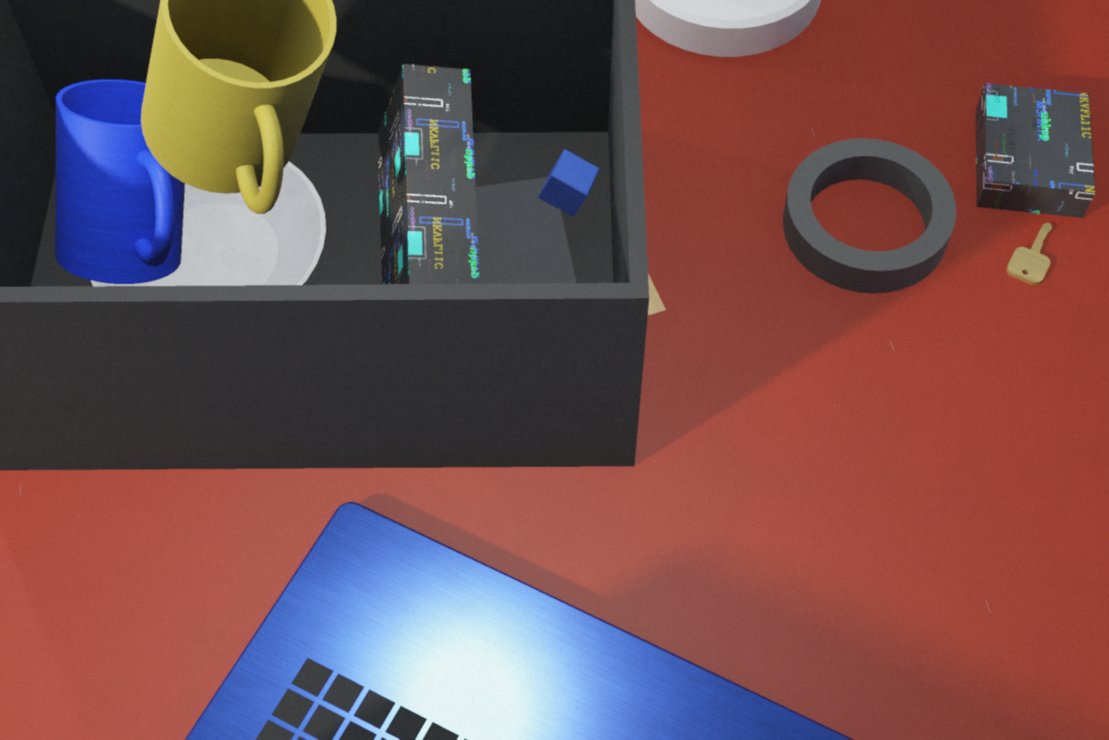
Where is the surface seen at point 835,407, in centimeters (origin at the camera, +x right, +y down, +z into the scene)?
(16.6, 2.2, 90.0)

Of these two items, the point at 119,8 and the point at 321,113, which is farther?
the point at 321,113

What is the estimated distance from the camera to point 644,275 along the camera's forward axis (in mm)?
743

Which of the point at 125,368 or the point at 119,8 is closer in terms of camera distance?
the point at 125,368

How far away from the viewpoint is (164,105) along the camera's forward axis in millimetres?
786

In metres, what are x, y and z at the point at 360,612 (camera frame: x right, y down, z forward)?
(-0.104, 0.130, 0.819)

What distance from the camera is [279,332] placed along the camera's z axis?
759 millimetres

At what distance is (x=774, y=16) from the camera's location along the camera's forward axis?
1.025 m

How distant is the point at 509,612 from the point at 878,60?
48.2 cm

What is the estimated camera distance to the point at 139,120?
90.8 cm

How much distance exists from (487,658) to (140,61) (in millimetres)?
437

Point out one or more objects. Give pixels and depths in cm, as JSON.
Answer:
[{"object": "key", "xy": [1030, 260], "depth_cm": 95.3}, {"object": "mug", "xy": [229, 113], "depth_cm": 76.3}]

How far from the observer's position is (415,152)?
847mm

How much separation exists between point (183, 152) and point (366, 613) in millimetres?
265

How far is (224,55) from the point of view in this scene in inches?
33.98

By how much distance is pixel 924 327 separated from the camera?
3.052 ft

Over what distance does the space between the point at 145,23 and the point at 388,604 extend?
0.387 metres

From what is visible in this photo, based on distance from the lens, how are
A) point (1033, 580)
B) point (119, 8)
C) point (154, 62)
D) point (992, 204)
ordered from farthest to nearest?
point (992, 204)
point (119, 8)
point (1033, 580)
point (154, 62)
